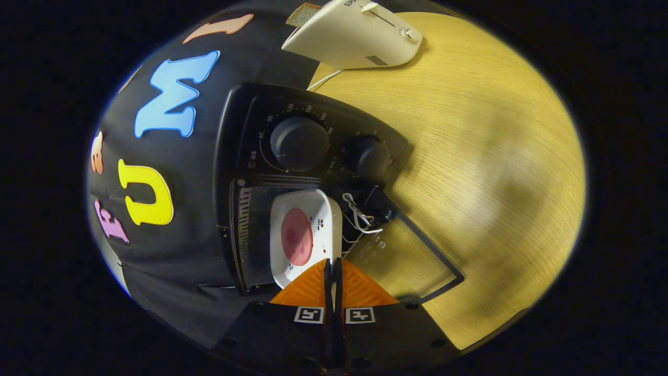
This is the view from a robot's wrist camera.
What is the distance between the camera and the black toaster oven at (x=245, y=136)? (in centimeters) Tell me briefly. If something is missing from the image, reply missing.
Roughly 8.4 centimeters from the viewpoint.
